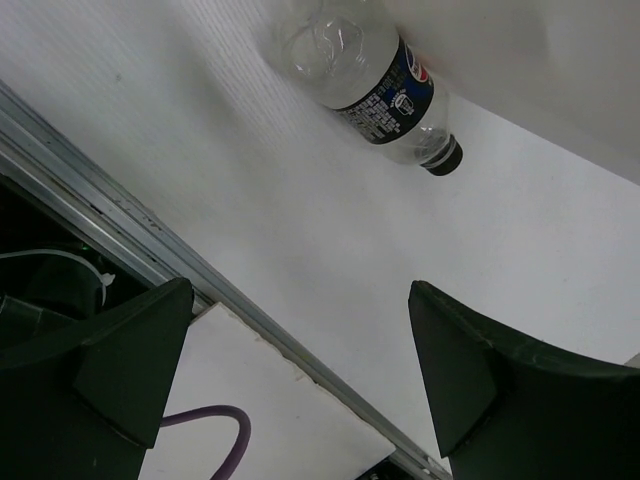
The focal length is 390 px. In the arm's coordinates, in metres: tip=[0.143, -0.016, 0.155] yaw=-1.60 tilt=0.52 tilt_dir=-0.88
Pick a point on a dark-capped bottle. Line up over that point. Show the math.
Dark-capped bottle: pixel (370, 70)
Where the gripper would land: (220, 162)
Gap right in the picture ≈ 0.077 m
Gap up in the picture ≈ 0.060 m
Picture right, in the arm's axes = (cos(yaw), sin(yaw)) = (cos(-1.60), sin(-1.60)) = (-0.029, -1.000)
Picture up, in the arm's axes = (-sin(yaw), cos(yaw)) = (1.000, -0.029)
Move = gap right × picture right + gap up × picture up = 0.077 × (-0.029, -1.000) + 0.060 × (1.000, -0.029) = (0.058, -0.079) m
Goal = tip + move = (0.143, -0.016) + (0.058, -0.079) = (0.201, -0.095) m
Distance to move = √(0.058² + (-0.079)²) = 0.098 m
Lined up before the move (within 0.02 m)? 0.098 ≥ 0.02, so no
